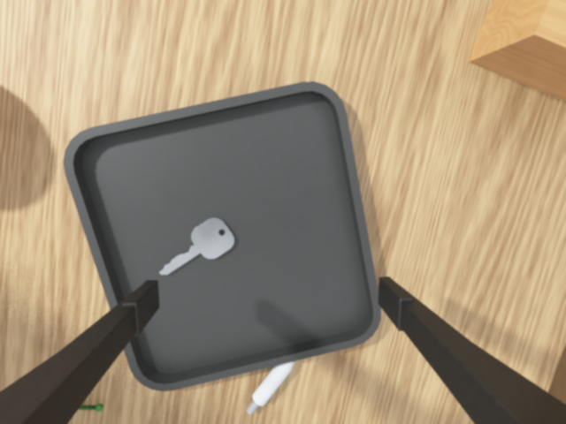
The z-distance from the camera to the bolt seen at 92,407 is 228 mm.
The depth of the tray seen at 271,215 is 215 mm.
Relative to the camera, the key seen at 204,243 sits at a depth of 212 mm.
From the lens, the plug seen at 269,386 is about 228 mm away.
The image puts the surface at 45,215 at a depth of 208 mm.
Of the pair the surface at 387,414 and the surface at 189,230, the one farther out is the surface at 387,414.
The surface at 242,292 appears at a camera distance of 223 mm.
